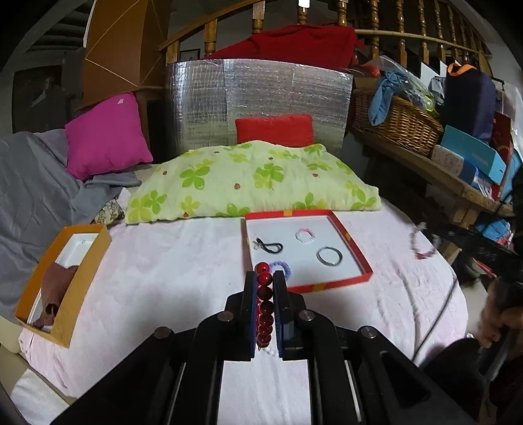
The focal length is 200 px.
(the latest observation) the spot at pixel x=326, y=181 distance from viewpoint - 63.6cm
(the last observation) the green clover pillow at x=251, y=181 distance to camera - 60.8cm
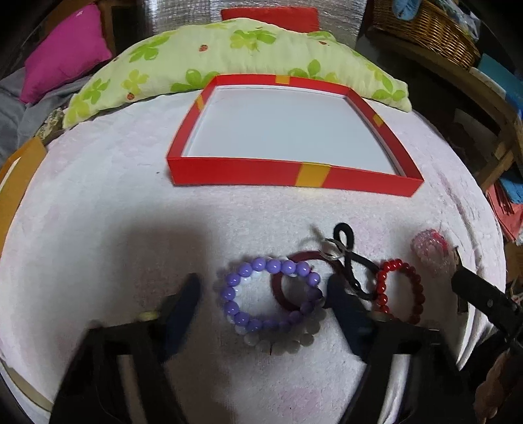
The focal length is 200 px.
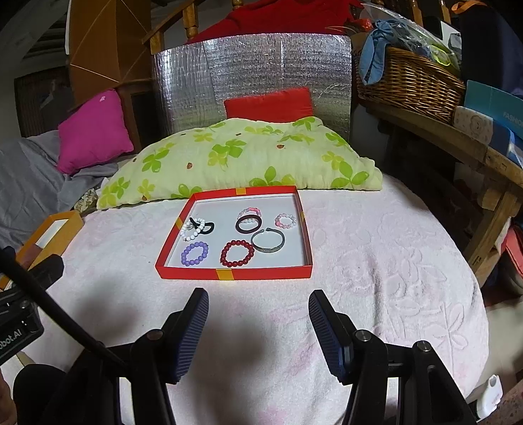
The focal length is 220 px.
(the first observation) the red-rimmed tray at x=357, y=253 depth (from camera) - 46.2cm
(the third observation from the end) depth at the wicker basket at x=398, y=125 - 66.8cm
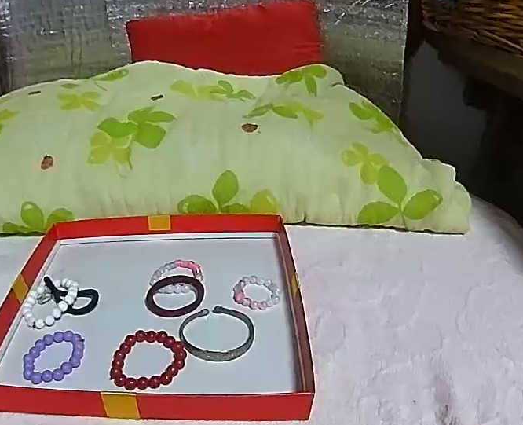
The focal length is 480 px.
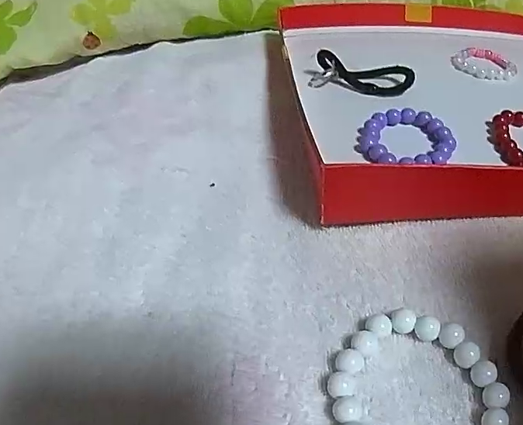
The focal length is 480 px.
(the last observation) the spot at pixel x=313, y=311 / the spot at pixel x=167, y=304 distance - 5.9cm
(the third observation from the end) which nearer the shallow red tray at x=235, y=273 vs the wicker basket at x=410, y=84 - The shallow red tray
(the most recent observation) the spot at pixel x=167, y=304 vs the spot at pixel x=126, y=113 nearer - The spot at pixel x=167, y=304
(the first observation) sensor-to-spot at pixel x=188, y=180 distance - 58.7cm
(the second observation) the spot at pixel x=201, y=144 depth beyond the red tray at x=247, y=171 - 4.4cm
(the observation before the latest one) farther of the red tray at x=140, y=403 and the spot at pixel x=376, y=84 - The spot at pixel x=376, y=84
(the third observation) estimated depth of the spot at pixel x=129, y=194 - 58.8cm
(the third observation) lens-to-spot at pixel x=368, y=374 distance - 5.0cm
